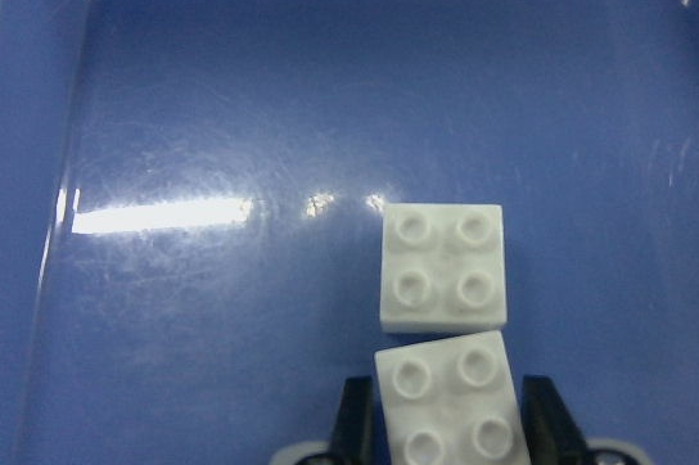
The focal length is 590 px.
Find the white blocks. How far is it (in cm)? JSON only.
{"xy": [445, 290], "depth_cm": 15.0}
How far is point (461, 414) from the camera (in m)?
0.139
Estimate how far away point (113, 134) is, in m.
0.191
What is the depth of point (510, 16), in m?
0.205
